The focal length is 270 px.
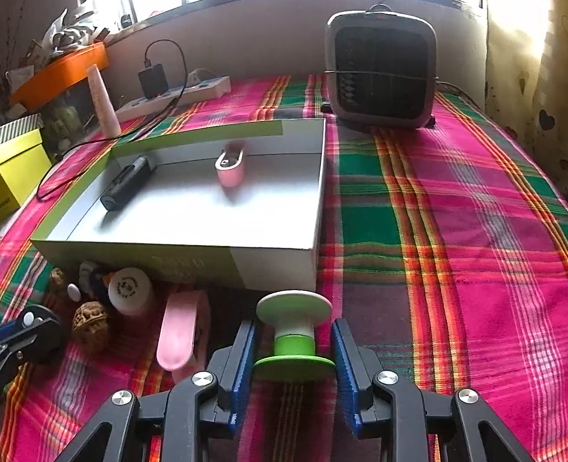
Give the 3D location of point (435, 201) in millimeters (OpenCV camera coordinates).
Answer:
(113, -24, 182)

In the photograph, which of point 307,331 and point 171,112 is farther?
point 171,112

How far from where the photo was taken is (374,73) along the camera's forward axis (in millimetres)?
230

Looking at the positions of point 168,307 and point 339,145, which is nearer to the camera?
point 168,307

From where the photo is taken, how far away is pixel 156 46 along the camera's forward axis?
496 mm

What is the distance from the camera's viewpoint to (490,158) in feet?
0.748

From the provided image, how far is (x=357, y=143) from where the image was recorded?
253 millimetres

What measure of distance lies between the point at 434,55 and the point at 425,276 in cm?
22.5

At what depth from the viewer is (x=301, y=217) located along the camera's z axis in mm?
181

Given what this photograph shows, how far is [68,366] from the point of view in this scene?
11.8cm

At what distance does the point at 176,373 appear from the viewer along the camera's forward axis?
9.6 cm

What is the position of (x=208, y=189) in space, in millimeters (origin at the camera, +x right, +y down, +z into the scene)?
(-62, -36, 220)

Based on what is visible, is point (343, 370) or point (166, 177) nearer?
point (343, 370)

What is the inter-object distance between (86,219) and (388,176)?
0.286 metres

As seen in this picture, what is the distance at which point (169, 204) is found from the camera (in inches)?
8.45

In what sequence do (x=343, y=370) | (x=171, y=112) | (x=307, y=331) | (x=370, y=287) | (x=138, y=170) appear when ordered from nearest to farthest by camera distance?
(x=343, y=370) → (x=307, y=331) → (x=370, y=287) → (x=138, y=170) → (x=171, y=112)

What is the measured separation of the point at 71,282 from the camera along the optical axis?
0.144m

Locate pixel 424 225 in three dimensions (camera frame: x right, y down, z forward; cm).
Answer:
(9.4, -0.5, 16.6)

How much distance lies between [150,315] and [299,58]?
57.4 centimetres

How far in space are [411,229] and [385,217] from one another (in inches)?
0.78

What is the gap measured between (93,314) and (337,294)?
13.8 cm

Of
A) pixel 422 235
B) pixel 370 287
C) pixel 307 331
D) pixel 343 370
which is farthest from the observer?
pixel 422 235

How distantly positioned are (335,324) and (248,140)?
0.184 metres
